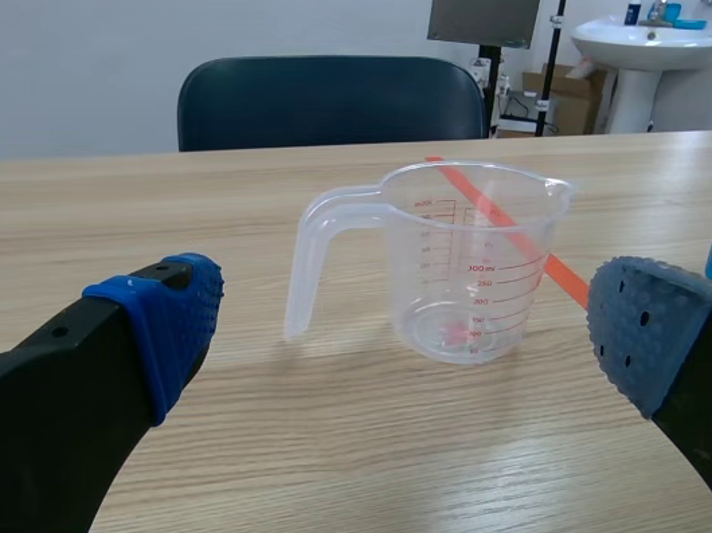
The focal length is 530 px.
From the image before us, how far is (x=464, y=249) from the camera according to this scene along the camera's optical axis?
23.2 centimetres

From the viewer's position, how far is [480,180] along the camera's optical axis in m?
0.305

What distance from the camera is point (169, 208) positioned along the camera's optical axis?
0.463 m

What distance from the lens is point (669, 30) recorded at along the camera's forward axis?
232.7cm

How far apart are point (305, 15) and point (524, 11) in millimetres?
671

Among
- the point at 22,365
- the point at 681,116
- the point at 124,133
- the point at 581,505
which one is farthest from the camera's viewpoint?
the point at 681,116

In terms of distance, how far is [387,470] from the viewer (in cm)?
21.9

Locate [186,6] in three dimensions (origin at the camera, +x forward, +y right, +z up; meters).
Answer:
(1.567, -0.499, 0.766)

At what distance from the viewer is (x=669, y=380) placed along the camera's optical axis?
8.9cm

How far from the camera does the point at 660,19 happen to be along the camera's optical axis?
2392 millimetres

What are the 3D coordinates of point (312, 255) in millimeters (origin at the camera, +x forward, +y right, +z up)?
(271, -22, 5)

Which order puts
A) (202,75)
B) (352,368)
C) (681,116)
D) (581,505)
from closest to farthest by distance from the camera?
1. (581,505)
2. (352,368)
3. (202,75)
4. (681,116)

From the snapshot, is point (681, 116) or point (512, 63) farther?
point (681, 116)

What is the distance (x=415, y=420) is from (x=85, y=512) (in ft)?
0.596

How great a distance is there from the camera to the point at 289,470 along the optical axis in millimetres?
218

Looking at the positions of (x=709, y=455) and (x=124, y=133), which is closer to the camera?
(x=709, y=455)

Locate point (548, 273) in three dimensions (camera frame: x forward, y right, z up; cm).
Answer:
(37.5, 13.7, -0.5)

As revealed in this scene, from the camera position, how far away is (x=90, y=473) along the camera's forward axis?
0.081 metres

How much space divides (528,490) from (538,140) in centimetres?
56.2

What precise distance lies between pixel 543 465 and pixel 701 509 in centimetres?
6.1

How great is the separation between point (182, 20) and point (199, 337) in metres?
1.720

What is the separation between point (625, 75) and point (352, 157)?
84.78 inches
